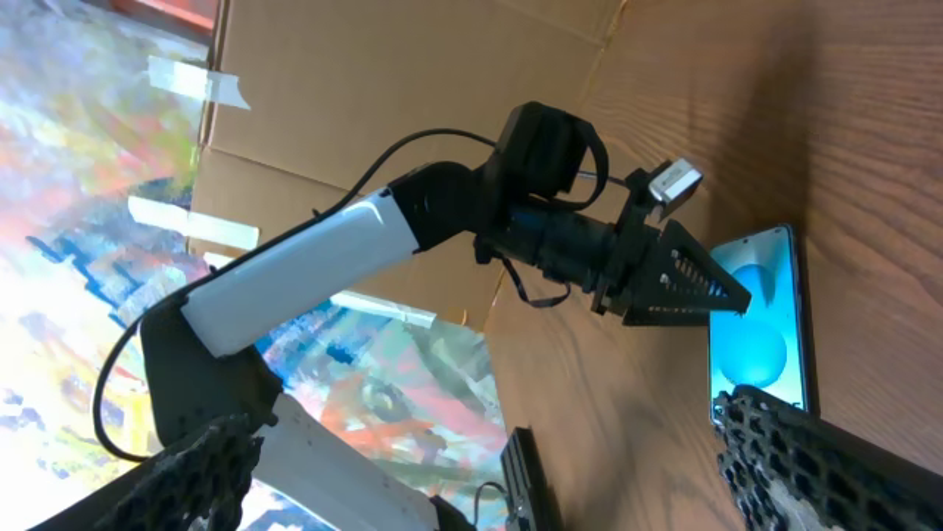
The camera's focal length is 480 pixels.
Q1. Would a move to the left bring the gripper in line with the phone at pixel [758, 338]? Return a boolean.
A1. false

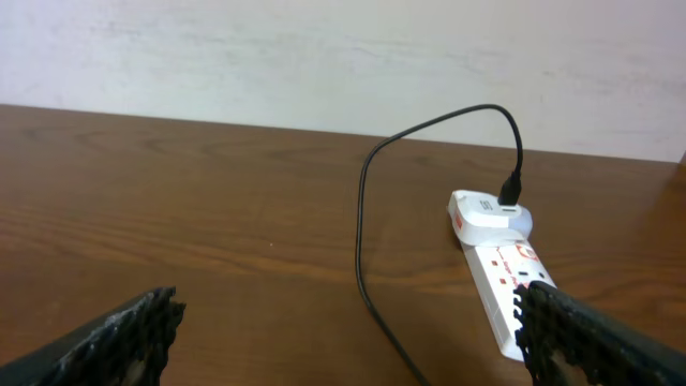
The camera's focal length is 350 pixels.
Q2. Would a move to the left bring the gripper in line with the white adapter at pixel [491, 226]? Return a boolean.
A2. false

